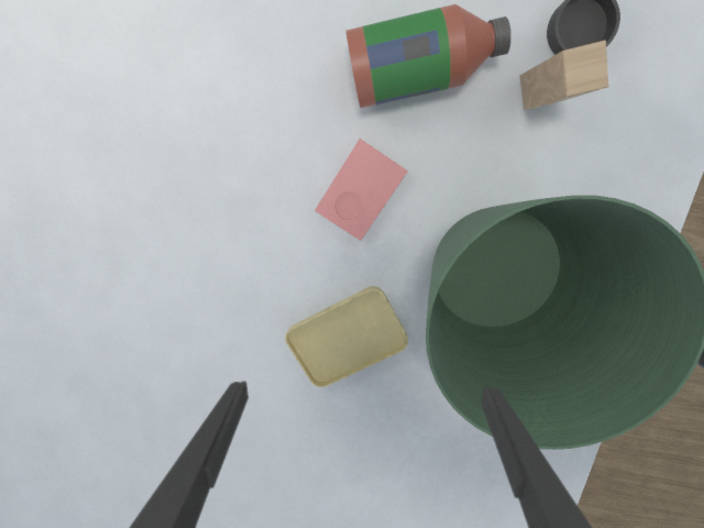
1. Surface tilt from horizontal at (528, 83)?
90 deg
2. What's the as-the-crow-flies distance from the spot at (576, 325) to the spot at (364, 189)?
25.2 cm
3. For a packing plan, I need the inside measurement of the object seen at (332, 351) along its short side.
8.0 cm
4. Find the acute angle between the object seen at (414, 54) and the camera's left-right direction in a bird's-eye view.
11 deg
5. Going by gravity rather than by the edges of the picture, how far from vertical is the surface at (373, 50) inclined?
80 deg
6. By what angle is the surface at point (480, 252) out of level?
0 deg
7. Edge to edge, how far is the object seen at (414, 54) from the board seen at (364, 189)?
3.1 cm
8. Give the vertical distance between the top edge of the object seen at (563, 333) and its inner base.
16.6 cm
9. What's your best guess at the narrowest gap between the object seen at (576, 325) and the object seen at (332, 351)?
5.0 cm
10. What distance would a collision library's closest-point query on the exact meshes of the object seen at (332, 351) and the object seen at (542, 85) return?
23.6 cm
